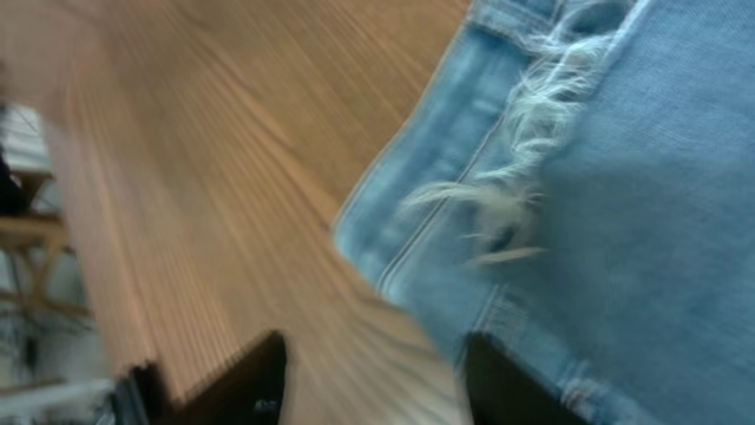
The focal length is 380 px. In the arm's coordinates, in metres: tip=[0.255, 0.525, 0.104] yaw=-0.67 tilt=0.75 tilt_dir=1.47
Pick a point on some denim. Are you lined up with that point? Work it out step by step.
Denim: pixel (617, 313)
Spot straight below the gripper: (450, 325)
Offset right in the picture ≈ 0.058 m
Offset up in the picture ≈ 0.007 m
Picture right, in the arm's axes = (cos(yaw), sin(yaw)) = (cos(-0.67), sin(-0.67)) = (0.784, -0.621)
Picture up, in the arm's axes = (-sin(yaw), cos(yaw)) = (0.621, 0.784)
Move = offset right × picture right + offset up × picture up = 0.058 × (0.784, -0.621) + 0.007 × (0.621, 0.784) = (0.050, -0.031) m
Goal = tip + move = (0.255, 0.525) + (0.050, -0.031) = (0.305, 0.494) m
Length of the move = √(0.050² + (-0.031)²) = 0.059 m
Lined up (within 0.02 m)? 0.059 ≥ 0.02, so no
